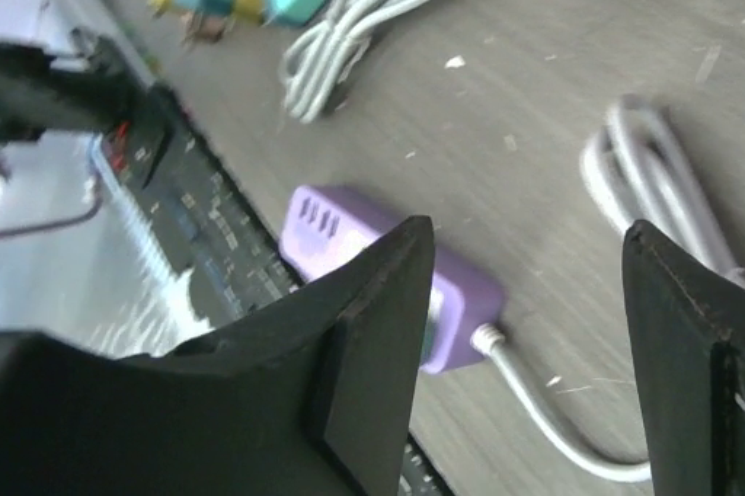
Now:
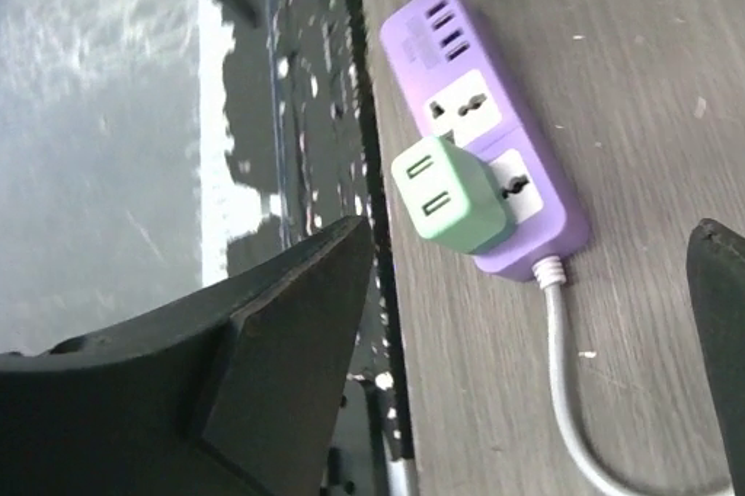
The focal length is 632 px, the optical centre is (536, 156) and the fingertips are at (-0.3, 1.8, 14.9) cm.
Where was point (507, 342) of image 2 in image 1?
[500, 413]
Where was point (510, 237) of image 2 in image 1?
[436, 335]
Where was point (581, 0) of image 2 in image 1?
[397, 127]
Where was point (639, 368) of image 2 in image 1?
[591, 365]
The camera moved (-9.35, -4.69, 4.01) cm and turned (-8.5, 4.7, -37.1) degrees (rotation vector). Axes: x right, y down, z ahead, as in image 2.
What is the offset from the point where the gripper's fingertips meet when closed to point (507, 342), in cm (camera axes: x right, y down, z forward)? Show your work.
Same point in image 1: (500, 413)
Lens distortion: small
Corrected for the turn = (500, 413) rotated by (8.5, -4.7, 37.1) degrees = (338, 232)
Parallax in x = 338 − 507 = -169 px
Pixels from centre = 338 − 536 = -198 px
Depth = (focal length × move right − pixels from centre × move ahead) ÷ parallax = (632 × (-9.35) − (-198) × 4.01) ÷ (-169) = (-5909.2 − (-793.98)) ÷ (-169) = -5115.22 ÷ (-169) = 30.3 cm
Right of the camera = (x − centre x) × depth ÷ focal length = (507 − 536) × 30.3 ÷ 632 = -1.4 cm
Down from the camera = (y − centre y) × depth ÷ focal length = (342 − 156) × 30.3 ÷ 632 = 8.9 cm
Offset = (right, down, depth) − fingertips = (-1.4, 8.9, 30.3) − (-0.3, 1.8, 14.9) = (-1.1, 7.1, 15.4) cm
Between the fingers? no
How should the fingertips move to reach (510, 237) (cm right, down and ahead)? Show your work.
Same point in image 1: (436, 335)
Lens distortion: small
Corrected for the turn = (436, 335) rotated by (8.5, -4.7, 37.1) degrees = (329, 134)
Parallax in x = 329 − 510 = -181 px
Pixels from centre = 329 − 536 = -207 px
Depth = (focal length × move right − pixels from centre × move ahead) ÷ parallax = (632 × (-9.35) − (-207) × 4.01) ÷ (-181) = (-5909.2 − (-830.07)) ÷ (-181) = -5079.13 ÷ (-181) = 28.1 cm
Right of the camera = (x − centre x) × depth ÷ focal length = (510 − 536) × 28.1 ÷ 632 = -1.2 cm
Down from the camera = (y − centre y) × depth ÷ focal length = (237 − 156) × 28.1 ÷ 632 = 3.6 cm
Offset = (right, down, depth) − fingertips = (-1.2, 3.6, 28.1) − (-0.3, 1.8, 14.9) = (-0.9, 1.8, 13.2) cm
Between the fingers? no
